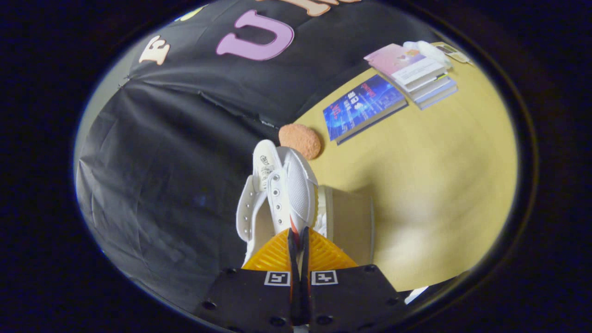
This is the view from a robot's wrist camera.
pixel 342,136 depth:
17.0in.
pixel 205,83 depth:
22.1in.
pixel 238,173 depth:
27.9in.
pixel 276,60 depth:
19.9in.
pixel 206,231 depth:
20.6in.
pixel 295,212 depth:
5.2in.
